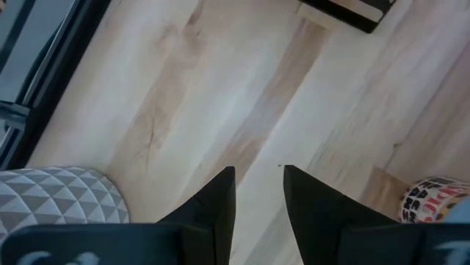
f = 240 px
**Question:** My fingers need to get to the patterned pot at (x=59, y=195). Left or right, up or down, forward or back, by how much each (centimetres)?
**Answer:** Left: 15.5 centimeters, down: 5.6 centimeters and forward: 6.6 centimeters

